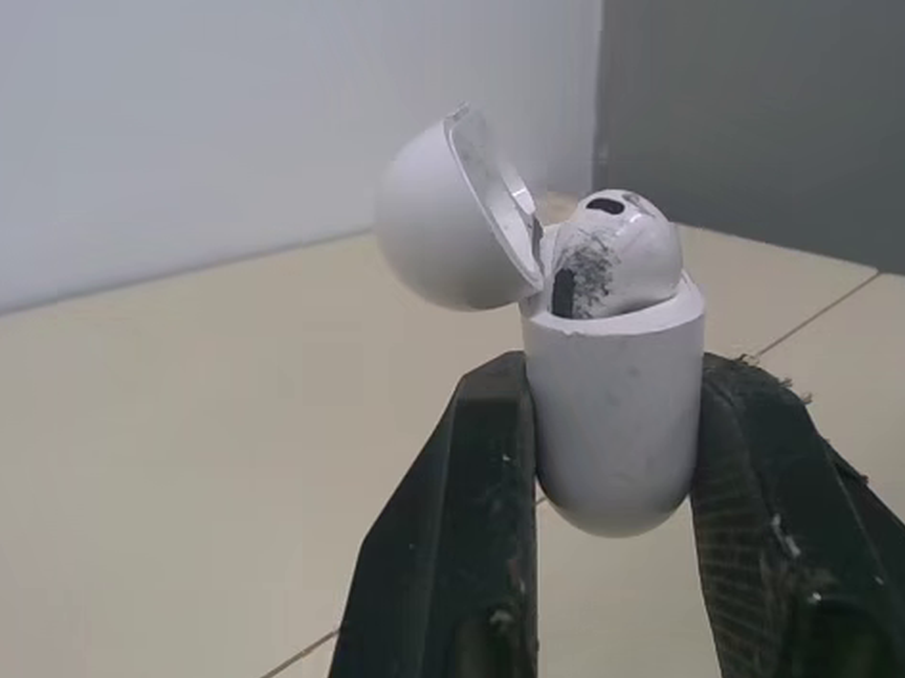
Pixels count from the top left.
Would denying that the lid at column 456, row 226 is to the right of the earbud at column 617, row 257 be a mistake? -> no
In image coordinates where x increases rightward, what sign, negative or positive, does the horizontal displacement from the lid at column 456, row 226 to the earbud at column 617, row 257 have? -> positive
